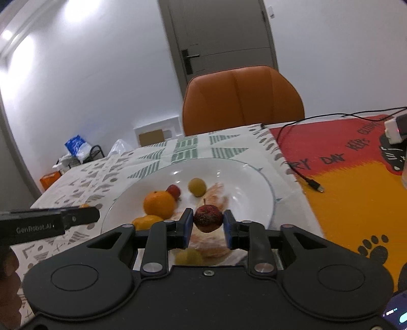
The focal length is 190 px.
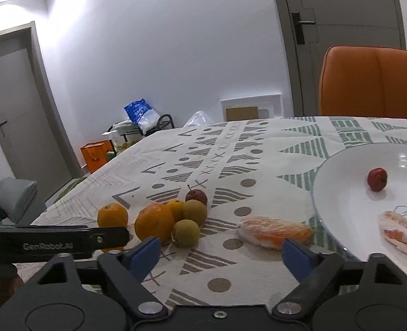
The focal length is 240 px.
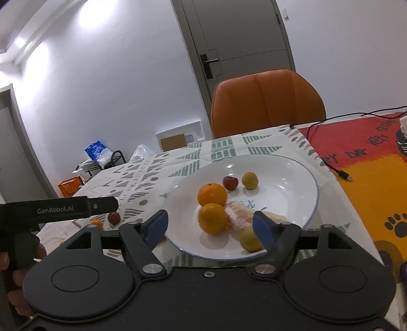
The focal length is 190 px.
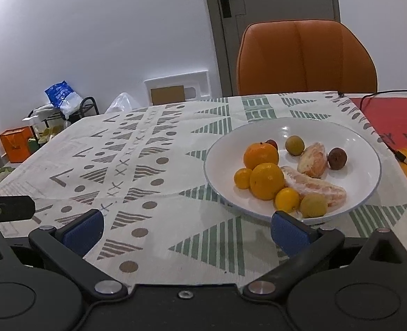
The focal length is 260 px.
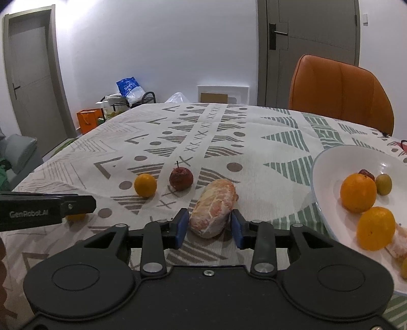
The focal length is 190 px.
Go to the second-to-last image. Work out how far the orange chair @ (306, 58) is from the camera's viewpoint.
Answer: Roughly 77.6 cm from the viewpoint.
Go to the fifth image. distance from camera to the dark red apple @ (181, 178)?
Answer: 20.2 cm from the camera.
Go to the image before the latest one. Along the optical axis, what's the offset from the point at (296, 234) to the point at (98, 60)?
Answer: 167.5 cm farther.
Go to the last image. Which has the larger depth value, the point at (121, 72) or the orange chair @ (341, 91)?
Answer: The point at (121, 72) is the farther one.
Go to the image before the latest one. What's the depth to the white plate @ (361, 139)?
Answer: About 29.5 cm.
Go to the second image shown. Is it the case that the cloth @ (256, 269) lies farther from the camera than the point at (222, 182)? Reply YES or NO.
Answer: NO
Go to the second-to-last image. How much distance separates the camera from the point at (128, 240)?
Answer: That's 27.1 cm.
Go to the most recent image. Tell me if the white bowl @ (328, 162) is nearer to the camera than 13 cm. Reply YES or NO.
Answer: NO
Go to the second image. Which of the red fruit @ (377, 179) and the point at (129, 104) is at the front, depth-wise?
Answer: the red fruit @ (377, 179)
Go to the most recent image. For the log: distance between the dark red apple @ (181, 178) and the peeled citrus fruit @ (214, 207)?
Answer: About 7.3 cm.
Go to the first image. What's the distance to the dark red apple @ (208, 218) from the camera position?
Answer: The depth is 12.2 cm.
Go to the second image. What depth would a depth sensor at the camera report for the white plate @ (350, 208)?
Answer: Maybe 19.7 cm.
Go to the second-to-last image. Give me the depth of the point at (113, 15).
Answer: That's 157.8 cm.
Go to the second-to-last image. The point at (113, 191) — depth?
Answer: 35.8 cm.
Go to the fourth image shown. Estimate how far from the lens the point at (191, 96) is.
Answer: It's 183.6 cm away.
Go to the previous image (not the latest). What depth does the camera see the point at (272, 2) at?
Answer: About 143.6 cm.
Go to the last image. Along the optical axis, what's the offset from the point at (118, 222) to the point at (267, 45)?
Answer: The point at (267, 45) sits 109.6 cm further back.
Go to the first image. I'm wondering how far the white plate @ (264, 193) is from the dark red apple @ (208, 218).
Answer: That's roughly 10.3 cm.
